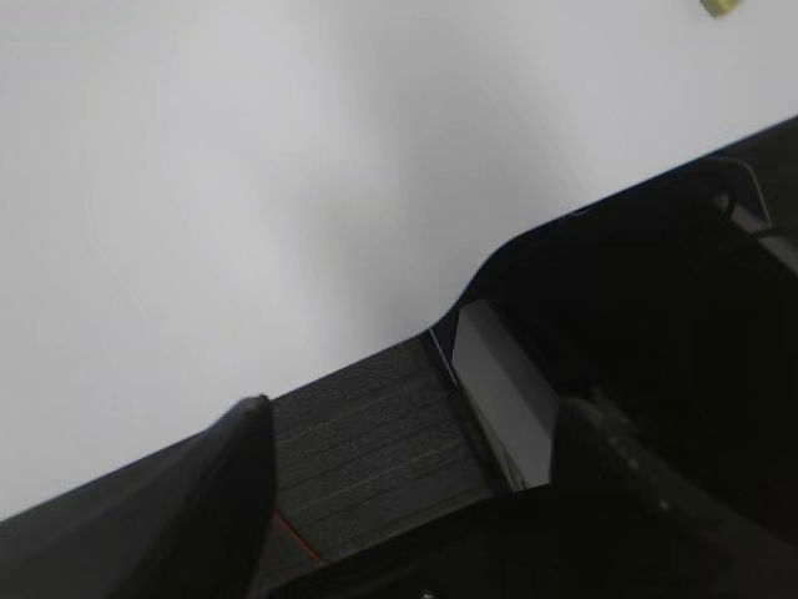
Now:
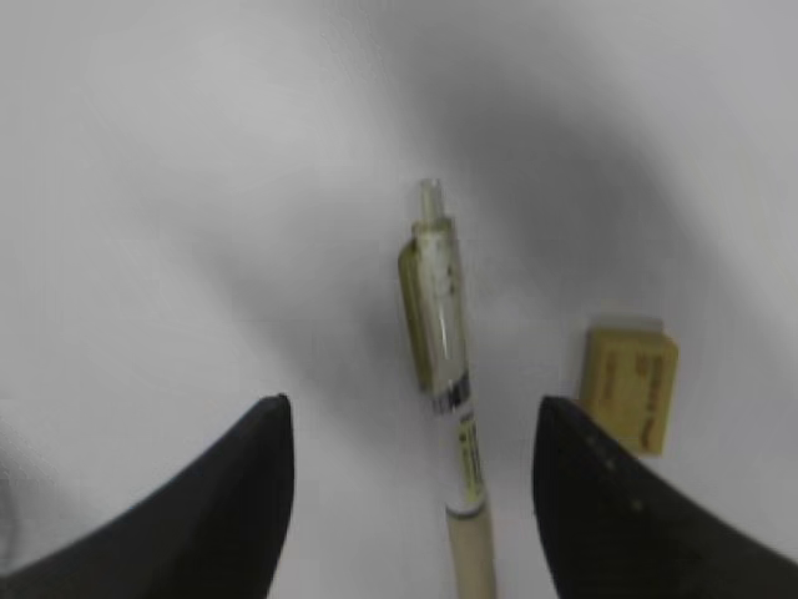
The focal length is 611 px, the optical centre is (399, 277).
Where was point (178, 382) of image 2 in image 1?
out of view
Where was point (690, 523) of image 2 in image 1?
on the gripper
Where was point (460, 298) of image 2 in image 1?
out of view
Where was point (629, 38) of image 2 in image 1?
out of view
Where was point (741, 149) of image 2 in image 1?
out of view
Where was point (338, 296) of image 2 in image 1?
out of view
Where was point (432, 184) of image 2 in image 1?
out of view
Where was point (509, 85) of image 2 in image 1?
out of view
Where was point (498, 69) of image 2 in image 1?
out of view
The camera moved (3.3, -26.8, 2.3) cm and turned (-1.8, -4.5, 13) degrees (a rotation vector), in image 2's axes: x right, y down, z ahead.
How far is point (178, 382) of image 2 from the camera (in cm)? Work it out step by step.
Same point in image 1: out of view, so can't triangulate
Estimated depth ≈ 18.2 cm
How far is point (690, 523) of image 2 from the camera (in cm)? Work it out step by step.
Same point in image 1: it moves with the camera, so can't triangulate
Estimated depth ≈ 7.6 cm
